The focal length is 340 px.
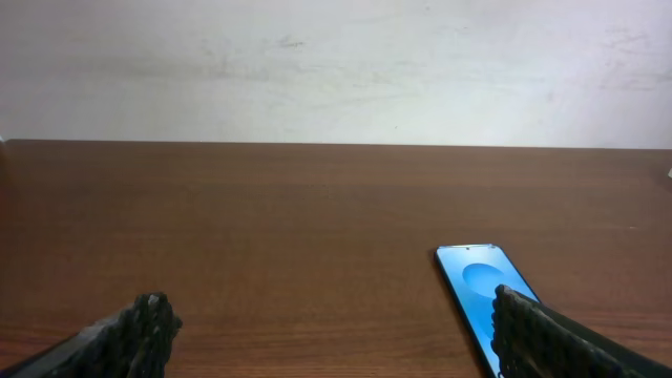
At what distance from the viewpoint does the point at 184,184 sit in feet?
1.576

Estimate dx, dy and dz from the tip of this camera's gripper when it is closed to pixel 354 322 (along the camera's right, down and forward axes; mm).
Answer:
(16, 80, 195)

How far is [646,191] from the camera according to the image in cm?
50.5

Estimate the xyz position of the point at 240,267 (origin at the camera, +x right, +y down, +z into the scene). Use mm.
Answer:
(-97, 78, 344)

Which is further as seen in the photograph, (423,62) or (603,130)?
(603,130)

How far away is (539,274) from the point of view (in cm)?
34.7

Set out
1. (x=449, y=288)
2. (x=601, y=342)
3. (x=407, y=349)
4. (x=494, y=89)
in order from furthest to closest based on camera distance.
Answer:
(x=494, y=89) → (x=449, y=288) → (x=407, y=349) → (x=601, y=342)

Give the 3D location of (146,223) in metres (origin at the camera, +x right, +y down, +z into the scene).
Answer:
(-0.225, 0.039, 0.401)

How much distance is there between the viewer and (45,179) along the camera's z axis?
0.480m

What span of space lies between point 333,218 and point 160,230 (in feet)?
0.661

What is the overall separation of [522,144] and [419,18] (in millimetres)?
303

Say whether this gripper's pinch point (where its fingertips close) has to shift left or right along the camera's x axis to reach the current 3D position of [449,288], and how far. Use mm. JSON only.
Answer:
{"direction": "right", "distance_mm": 110}

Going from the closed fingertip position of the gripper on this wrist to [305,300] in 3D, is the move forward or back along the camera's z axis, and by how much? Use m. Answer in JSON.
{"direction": "forward", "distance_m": 0.213}

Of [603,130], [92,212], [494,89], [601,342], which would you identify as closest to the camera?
[601,342]

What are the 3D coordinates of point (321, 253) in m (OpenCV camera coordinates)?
(-0.016, 0.068, 0.365)

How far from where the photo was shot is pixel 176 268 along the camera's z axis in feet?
1.113

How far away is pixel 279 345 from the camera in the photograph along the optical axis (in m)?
0.269

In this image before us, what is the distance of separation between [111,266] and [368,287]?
255mm

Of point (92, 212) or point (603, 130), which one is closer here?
point (92, 212)

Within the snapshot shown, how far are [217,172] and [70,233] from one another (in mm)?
194

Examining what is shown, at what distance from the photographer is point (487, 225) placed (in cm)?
41.8

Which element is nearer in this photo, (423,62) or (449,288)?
(449,288)

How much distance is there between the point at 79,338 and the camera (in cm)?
6.6

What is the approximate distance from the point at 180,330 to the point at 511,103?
1.969 feet

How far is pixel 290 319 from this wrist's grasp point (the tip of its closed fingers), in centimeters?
21.3

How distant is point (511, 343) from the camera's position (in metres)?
0.087

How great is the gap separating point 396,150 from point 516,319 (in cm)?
53.3
